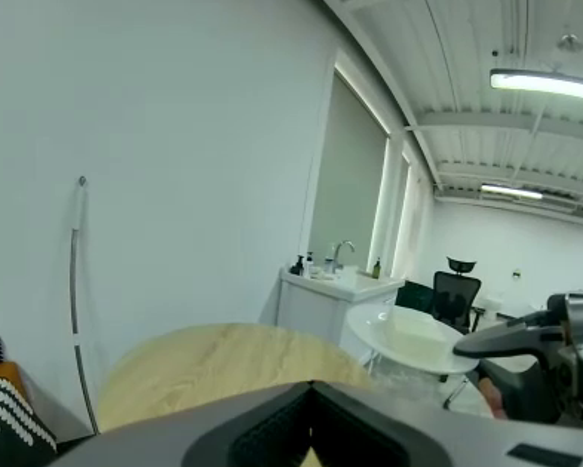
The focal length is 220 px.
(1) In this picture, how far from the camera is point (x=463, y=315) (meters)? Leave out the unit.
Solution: 1.76
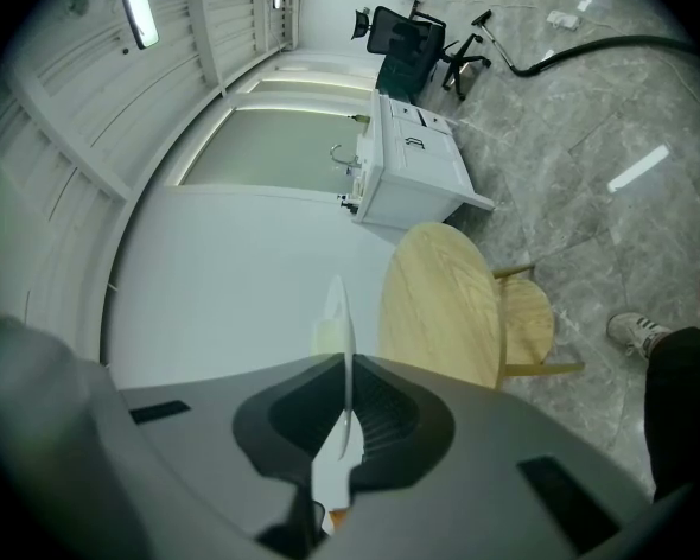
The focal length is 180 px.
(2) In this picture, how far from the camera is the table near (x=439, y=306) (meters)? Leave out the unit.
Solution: 0.35
